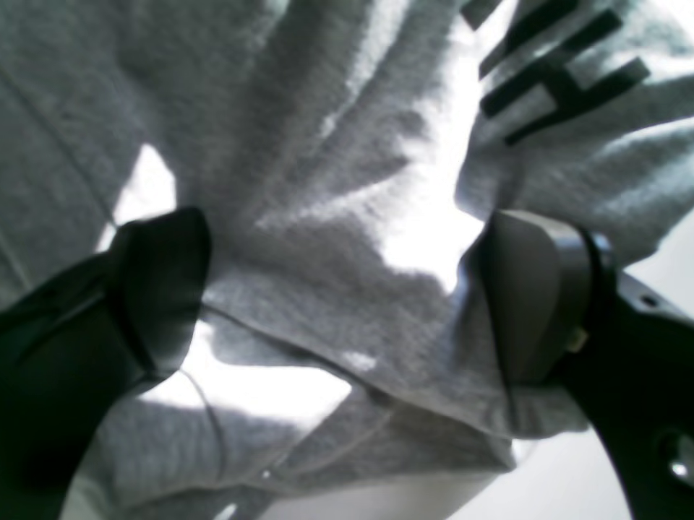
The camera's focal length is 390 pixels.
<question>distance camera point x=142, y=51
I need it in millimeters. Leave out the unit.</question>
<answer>99</answer>
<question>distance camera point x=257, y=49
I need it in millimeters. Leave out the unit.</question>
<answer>98</answer>
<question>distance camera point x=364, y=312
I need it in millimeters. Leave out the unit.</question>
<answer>91</answer>
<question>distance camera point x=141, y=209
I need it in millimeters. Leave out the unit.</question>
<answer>92</answer>
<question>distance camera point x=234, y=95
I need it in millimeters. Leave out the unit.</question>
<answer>101</answer>
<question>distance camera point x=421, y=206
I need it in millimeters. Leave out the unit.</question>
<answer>91</answer>
